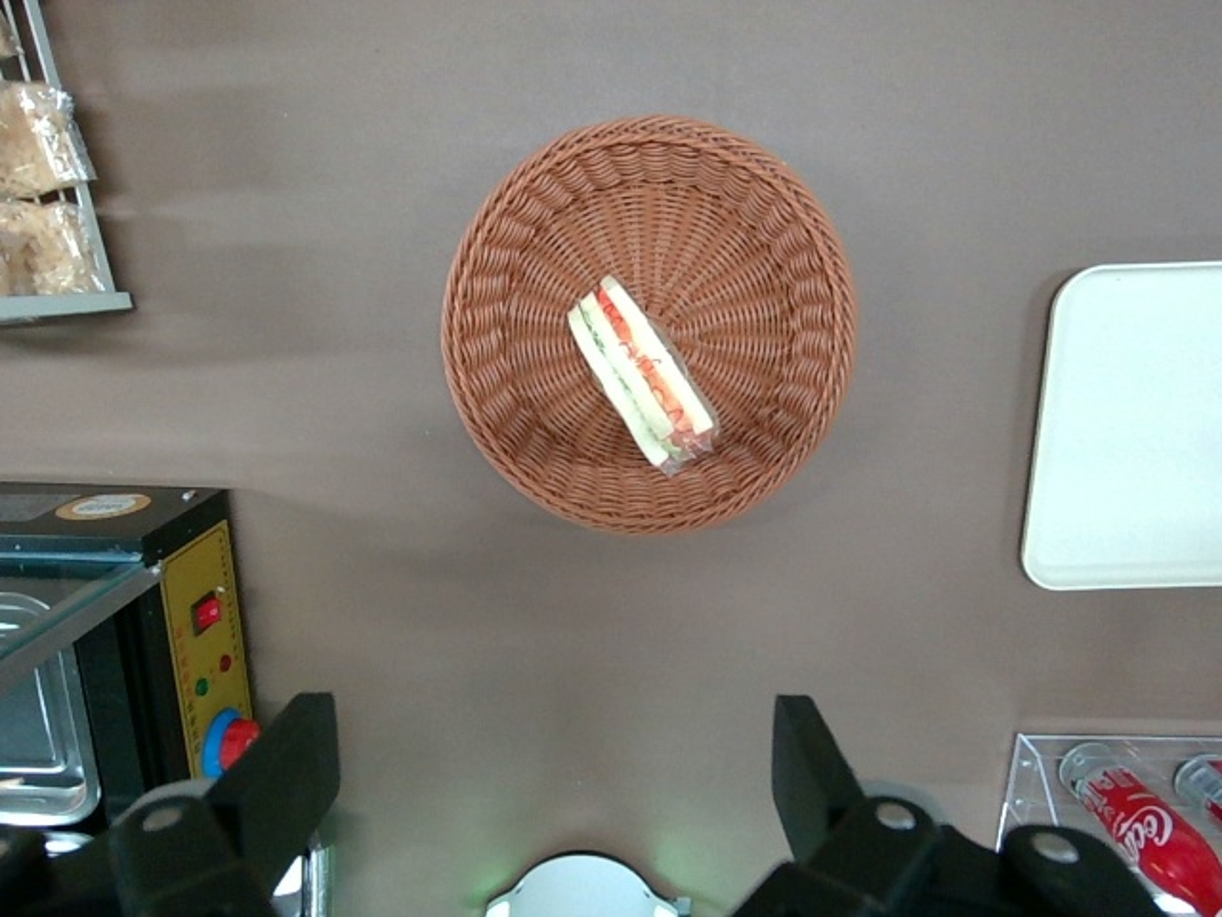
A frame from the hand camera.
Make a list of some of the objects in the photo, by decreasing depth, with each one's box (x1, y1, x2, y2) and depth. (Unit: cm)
1. clear plastic bin: [997, 734, 1222, 915], 68.9 cm
2. white tray: [1023, 262, 1222, 590], 60.7 cm
3. red soda bottle: [1060, 743, 1222, 917], 56.3 cm
4. brown wicker basket: [443, 117, 855, 533], 54.4 cm
5. packaged bread: [0, 201, 105, 296], 53.4 cm
6. black yellow toaster oven: [0, 483, 258, 833], 51.7 cm
7. wrapped sandwich: [567, 277, 718, 476], 50.0 cm

